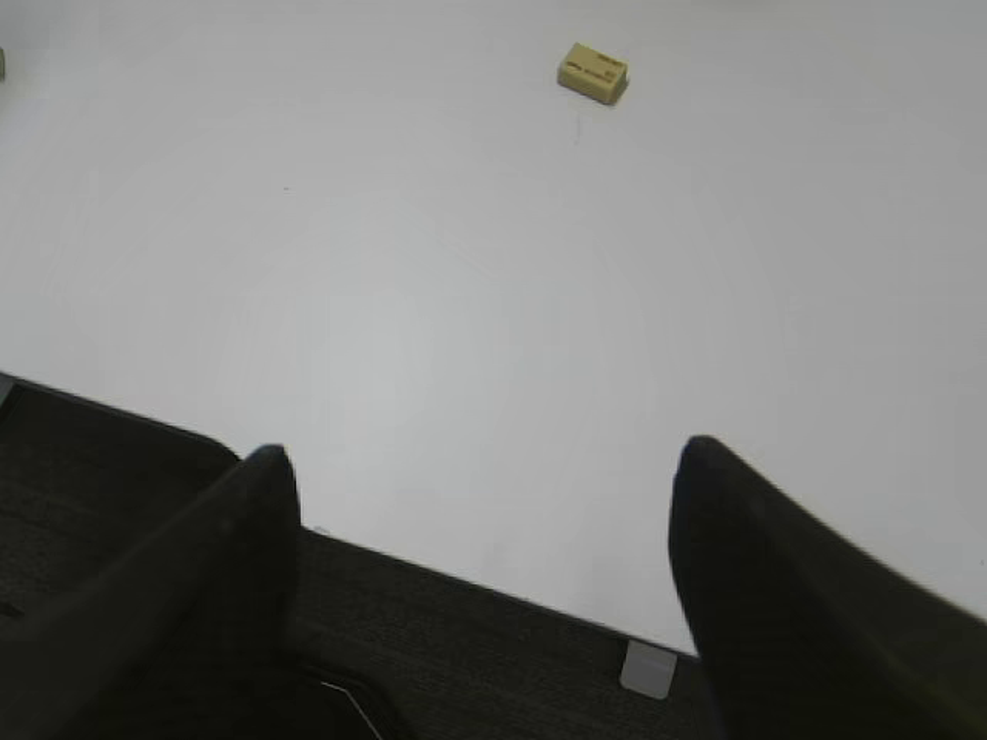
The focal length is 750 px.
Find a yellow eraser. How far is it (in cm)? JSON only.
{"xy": [591, 73], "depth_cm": 39.5}
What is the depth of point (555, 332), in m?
0.34
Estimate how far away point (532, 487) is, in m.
0.32
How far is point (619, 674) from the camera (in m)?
0.93
